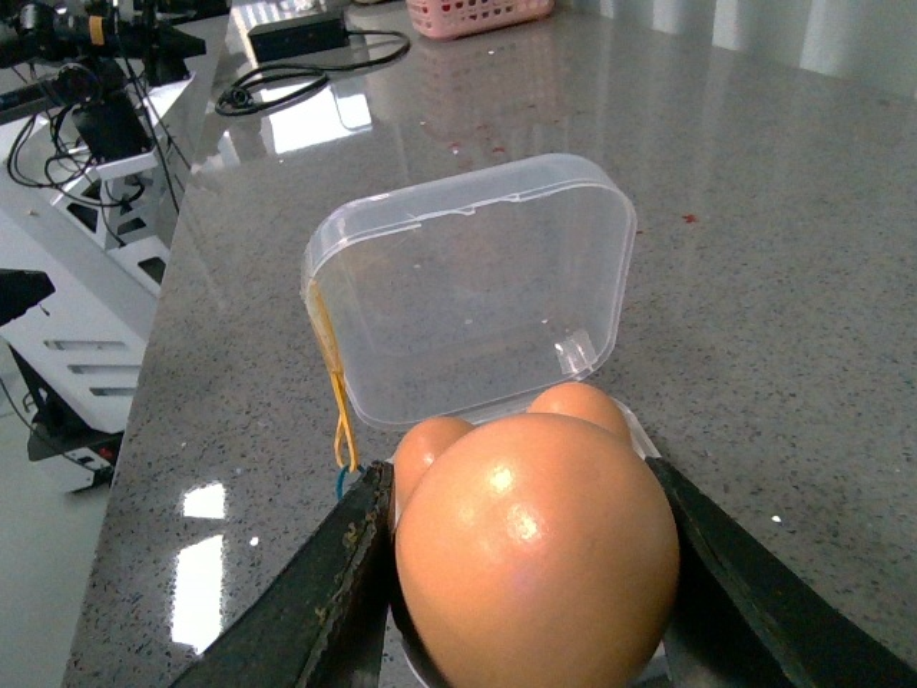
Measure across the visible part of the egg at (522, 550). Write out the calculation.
Actual span: about 3.8 cm
Opposite edges: (396, 550), (678, 550)
Span in the image = 678 - 396 = 282 px
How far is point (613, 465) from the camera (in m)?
0.077
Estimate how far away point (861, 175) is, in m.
0.422
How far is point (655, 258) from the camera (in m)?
0.378
